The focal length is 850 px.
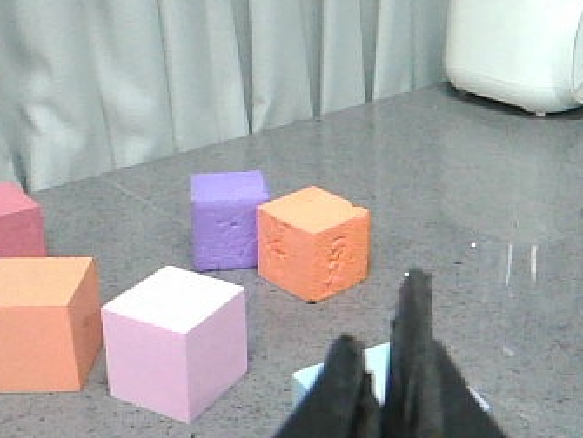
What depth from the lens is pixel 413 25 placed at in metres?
1.089

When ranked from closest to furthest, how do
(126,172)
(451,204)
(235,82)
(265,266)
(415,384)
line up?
(415,384) < (265,266) < (451,204) < (126,172) < (235,82)

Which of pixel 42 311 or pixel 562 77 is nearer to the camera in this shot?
pixel 42 311

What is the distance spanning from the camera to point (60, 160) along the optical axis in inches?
32.89

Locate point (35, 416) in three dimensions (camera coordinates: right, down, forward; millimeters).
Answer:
(-147, 115, 525)

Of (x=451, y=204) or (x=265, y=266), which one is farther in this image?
(x=451, y=204)

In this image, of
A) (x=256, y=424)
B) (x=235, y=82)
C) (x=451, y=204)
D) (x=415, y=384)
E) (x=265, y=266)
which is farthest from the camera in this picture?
(x=235, y=82)

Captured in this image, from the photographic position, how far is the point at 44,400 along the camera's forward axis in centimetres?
53.9

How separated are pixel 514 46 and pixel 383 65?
172 mm

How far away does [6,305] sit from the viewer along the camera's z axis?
1.704 ft

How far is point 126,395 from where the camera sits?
20.94 inches

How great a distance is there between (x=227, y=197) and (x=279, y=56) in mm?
337

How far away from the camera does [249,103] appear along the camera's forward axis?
38.27 inches

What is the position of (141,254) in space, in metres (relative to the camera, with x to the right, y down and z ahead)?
(-0.119, 0.029, 0.709)

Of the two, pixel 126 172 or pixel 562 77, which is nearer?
pixel 126 172

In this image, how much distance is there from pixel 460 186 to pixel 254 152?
226 millimetres

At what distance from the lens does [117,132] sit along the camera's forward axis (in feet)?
2.866

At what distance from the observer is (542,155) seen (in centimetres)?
89.6

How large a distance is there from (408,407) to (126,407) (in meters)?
0.448

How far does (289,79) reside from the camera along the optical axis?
975 mm

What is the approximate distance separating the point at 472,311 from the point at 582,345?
83mm

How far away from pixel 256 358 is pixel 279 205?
0.128m

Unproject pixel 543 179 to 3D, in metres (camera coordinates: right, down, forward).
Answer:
(0.254, -0.039, 0.837)
